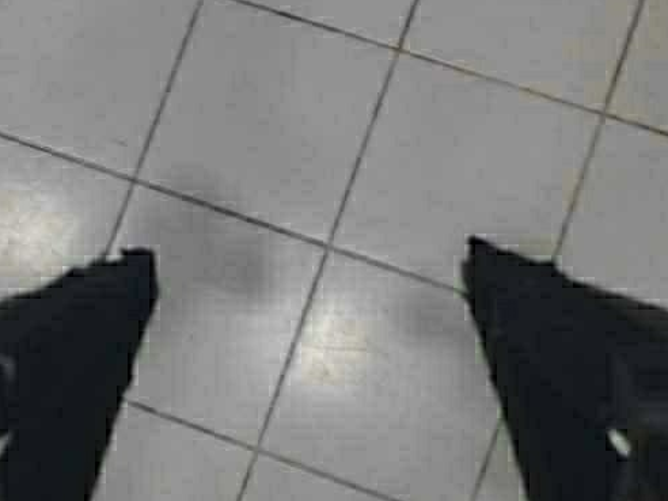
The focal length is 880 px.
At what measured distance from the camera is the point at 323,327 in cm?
41.6

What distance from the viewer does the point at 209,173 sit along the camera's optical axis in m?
0.430

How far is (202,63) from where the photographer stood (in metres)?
0.433

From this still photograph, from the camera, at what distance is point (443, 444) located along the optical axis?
0.416 m

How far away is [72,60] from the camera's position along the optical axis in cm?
44.0

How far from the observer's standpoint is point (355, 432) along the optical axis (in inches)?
16.31

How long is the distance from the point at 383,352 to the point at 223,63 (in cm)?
16.2

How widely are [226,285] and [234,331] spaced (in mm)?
22

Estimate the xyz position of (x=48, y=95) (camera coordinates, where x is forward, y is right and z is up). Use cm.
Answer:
(43.6, -14.2, 7.7)

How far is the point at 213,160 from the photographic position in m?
0.429

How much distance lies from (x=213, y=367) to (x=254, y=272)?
0.048 meters

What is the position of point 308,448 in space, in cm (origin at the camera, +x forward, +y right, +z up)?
(41.2, -1.2, -9.2)

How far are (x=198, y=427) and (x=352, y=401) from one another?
7.2 cm

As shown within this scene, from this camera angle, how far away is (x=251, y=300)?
0.419 metres

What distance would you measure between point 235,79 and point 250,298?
0.108 meters

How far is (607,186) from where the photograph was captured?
0.417 metres

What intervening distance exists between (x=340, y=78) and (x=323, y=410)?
0.529 feet

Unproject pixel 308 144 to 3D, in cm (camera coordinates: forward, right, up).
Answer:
(43.1, -1.2, 5.2)
